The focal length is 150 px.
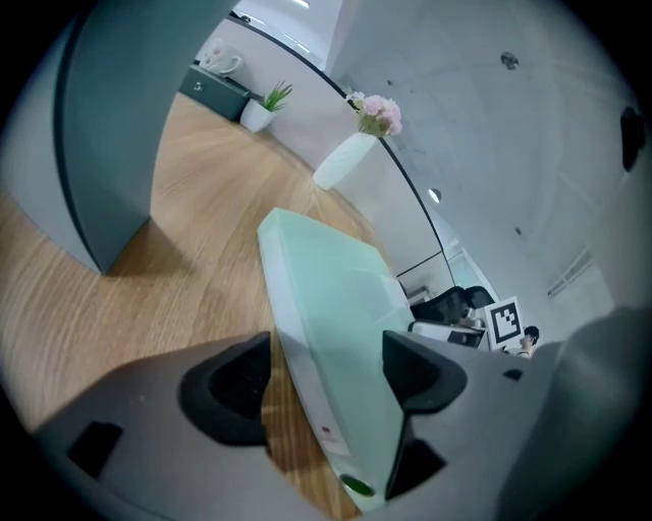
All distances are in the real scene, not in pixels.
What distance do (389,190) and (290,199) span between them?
0.482m

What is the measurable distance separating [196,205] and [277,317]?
125 mm

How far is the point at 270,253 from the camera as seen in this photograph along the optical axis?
0.125m

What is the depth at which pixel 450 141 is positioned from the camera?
8.436ft

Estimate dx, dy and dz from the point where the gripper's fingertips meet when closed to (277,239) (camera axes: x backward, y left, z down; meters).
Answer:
(-0.010, 0.048, -0.069)

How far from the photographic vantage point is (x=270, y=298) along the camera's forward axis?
0.117m

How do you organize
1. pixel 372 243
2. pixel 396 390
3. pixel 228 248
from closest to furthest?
pixel 396 390 → pixel 228 248 → pixel 372 243

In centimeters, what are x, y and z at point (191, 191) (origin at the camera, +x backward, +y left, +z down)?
(-11.1, 13.0, -6.4)

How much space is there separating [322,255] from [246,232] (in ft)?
0.270

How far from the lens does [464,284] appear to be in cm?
409.0

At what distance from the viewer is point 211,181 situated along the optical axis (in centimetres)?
13.6

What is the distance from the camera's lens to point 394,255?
0.870m

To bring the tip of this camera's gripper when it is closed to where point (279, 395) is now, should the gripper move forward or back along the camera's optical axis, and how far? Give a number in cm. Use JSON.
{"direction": "back", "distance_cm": 2.8}

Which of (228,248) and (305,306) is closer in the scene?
(305,306)

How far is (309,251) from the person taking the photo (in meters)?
0.117

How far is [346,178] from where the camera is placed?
521 mm

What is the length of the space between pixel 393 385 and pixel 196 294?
5.12 inches

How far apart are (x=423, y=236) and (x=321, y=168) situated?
685 mm

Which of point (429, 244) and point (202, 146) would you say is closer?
point (202, 146)

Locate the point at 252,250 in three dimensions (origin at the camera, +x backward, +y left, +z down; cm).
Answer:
(-13.5, 7.0, -0.8)

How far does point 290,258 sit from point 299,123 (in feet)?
1.622

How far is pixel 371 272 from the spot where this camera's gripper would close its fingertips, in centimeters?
11.7

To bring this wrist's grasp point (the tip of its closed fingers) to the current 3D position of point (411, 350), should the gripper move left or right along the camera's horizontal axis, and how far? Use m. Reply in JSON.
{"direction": "right", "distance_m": 0.029}

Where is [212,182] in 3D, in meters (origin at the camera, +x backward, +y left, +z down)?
(-0.137, 0.127, -0.085)

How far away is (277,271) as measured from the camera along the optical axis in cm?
10.4

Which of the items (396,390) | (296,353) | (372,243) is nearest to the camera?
(396,390)

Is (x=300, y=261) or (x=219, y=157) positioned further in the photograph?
(x=219, y=157)
